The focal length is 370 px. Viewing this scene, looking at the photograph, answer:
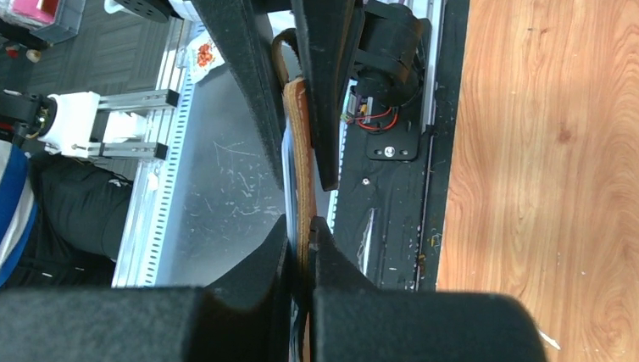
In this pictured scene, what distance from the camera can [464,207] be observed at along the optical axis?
1.400ft

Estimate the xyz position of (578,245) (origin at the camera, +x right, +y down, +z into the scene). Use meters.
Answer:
(0.262, 0.065, 0.366)

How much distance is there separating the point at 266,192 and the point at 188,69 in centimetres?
34.1

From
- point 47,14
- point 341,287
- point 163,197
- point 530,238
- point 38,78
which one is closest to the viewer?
point 341,287

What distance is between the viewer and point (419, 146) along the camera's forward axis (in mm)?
468

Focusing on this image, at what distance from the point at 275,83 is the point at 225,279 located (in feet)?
0.216

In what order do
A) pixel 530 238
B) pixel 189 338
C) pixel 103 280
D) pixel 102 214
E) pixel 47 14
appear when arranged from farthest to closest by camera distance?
pixel 47 14 > pixel 103 280 > pixel 102 214 > pixel 530 238 > pixel 189 338

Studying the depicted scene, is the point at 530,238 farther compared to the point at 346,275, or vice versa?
the point at 530,238

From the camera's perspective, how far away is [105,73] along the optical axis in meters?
2.541

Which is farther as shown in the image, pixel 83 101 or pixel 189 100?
pixel 83 101

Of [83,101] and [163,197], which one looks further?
[83,101]

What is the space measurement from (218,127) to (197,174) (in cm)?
9.2

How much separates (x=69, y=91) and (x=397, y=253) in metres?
3.165

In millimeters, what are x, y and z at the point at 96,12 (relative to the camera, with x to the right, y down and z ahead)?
(-1744, -1316, 2801)

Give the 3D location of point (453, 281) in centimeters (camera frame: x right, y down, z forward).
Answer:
(15.3, 11.5, 41.7)

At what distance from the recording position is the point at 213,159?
0.646 m

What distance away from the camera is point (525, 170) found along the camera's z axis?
40.3 centimetres

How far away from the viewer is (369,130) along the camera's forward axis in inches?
19.55

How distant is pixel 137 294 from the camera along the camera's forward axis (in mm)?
34

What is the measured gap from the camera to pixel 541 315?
0.370 metres

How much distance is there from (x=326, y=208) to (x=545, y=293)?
0.273 m

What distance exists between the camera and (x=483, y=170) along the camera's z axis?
0.425 metres

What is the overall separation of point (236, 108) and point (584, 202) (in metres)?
0.520
